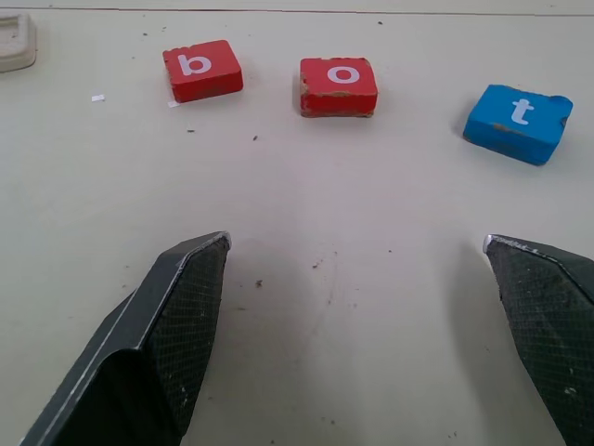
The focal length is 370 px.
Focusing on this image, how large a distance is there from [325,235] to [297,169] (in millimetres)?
30

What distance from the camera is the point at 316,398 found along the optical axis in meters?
0.09

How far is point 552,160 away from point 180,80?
0.479 ft

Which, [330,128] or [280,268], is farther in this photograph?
[330,128]

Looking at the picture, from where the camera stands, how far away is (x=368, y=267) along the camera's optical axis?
110 millimetres

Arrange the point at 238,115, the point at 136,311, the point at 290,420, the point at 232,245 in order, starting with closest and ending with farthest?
the point at 136,311 → the point at 290,420 → the point at 232,245 → the point at 238,115

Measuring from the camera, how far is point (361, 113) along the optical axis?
147 mm

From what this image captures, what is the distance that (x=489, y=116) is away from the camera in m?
0.13

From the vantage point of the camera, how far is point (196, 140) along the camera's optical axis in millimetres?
142

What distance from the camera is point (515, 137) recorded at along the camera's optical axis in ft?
0.42

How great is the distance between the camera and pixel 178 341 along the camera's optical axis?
6.8 cm

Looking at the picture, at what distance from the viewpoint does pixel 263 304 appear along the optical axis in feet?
0.34

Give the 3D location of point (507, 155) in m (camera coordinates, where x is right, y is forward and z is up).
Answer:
(0.079, 0.135, 0.025)

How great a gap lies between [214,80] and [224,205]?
0.196ft

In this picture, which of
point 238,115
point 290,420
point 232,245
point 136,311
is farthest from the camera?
point 238,115

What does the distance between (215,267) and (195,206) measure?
0.137 feet

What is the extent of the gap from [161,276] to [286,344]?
41mm

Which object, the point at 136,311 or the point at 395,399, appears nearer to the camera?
the point at 136,311

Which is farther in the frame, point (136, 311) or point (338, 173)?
point (338, 173)

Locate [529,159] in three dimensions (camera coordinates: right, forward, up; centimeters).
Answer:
(8.5, 13.1, 2.3)

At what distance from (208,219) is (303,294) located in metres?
0.04

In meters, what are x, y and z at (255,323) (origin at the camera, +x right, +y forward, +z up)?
(-0.010, 0.099, -0.027)

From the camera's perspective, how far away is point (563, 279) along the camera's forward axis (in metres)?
0.07
